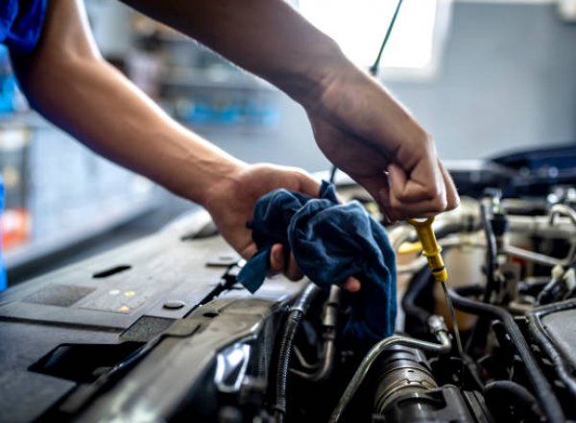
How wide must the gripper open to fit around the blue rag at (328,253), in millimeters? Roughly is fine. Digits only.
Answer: 170
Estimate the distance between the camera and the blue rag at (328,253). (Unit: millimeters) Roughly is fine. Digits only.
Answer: 923
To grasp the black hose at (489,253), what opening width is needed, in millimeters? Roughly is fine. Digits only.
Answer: 16
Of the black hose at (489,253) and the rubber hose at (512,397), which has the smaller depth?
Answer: rubber hose
